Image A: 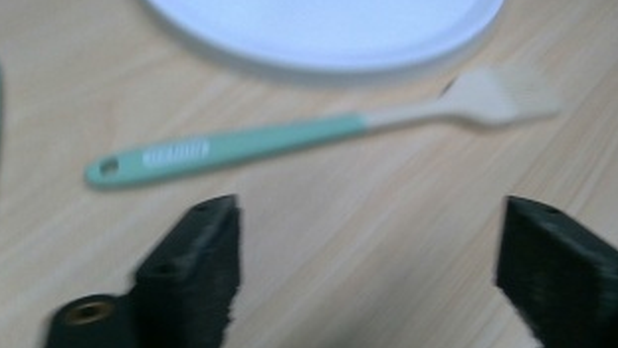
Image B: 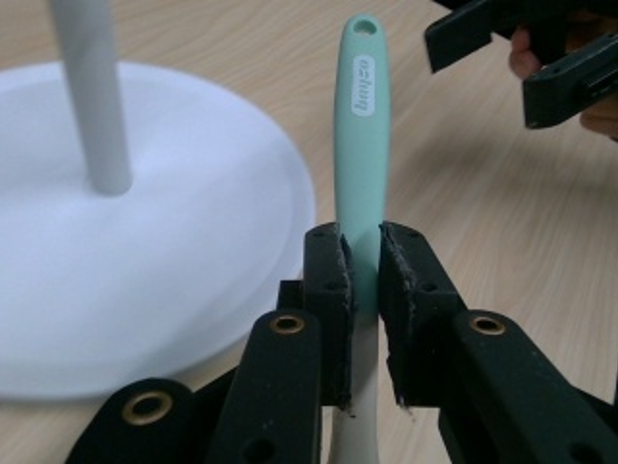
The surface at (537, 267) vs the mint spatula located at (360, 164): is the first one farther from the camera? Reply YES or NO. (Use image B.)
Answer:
YES
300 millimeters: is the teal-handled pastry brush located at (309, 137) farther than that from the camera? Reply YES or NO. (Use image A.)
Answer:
NO
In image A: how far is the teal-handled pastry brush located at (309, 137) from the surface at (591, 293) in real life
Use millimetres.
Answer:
roughly 123 millimeters
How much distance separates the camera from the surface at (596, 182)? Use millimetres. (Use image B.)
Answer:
roughly 328 millimeters
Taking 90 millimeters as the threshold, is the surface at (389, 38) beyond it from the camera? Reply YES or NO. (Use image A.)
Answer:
YES
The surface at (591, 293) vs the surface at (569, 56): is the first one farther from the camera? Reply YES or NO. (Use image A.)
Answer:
NO
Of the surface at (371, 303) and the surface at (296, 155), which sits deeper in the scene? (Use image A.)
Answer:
the surface at (296, 155)
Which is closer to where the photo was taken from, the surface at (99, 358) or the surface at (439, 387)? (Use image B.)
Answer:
the surface at (439, 387)
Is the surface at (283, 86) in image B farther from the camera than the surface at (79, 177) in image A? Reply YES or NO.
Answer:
YES
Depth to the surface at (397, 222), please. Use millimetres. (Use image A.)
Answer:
roughly 162 millimeters
